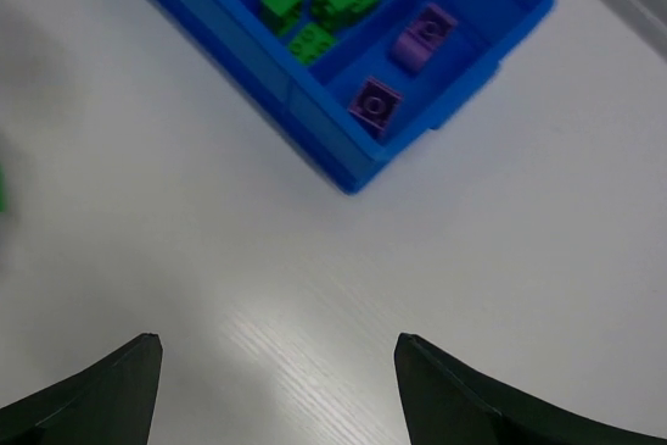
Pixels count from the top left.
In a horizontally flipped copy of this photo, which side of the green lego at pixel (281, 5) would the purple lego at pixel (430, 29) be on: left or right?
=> Left.
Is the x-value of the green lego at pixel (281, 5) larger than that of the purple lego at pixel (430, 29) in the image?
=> No.
